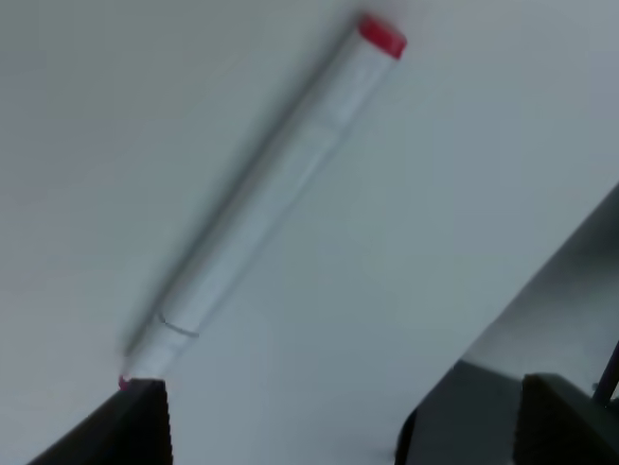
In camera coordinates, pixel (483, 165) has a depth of 8.6 inches.
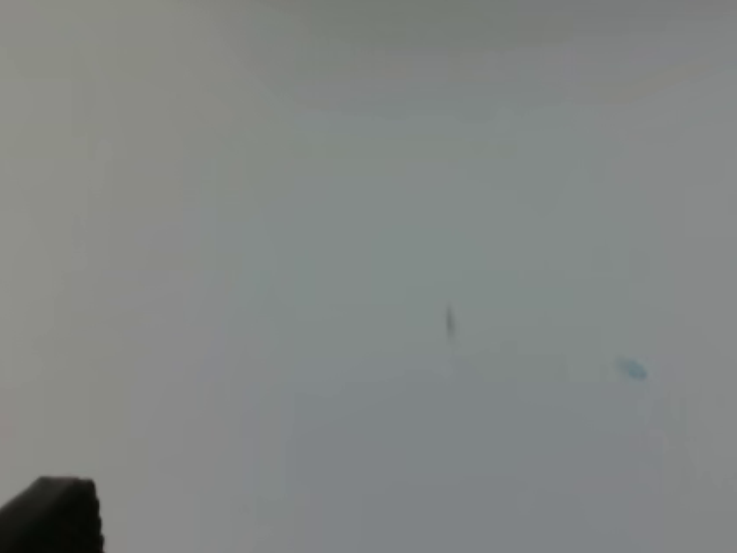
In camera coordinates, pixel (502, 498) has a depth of 14.7 inches.
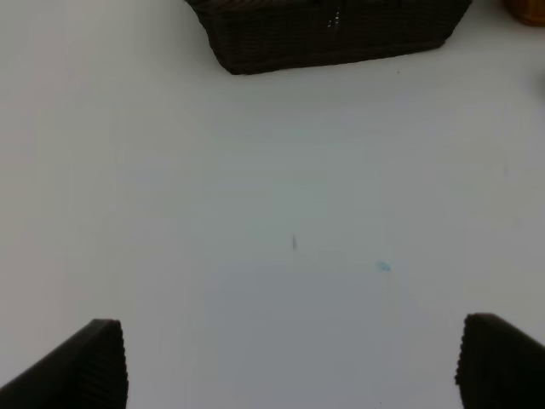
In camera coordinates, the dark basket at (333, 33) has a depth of 19.6 inches.
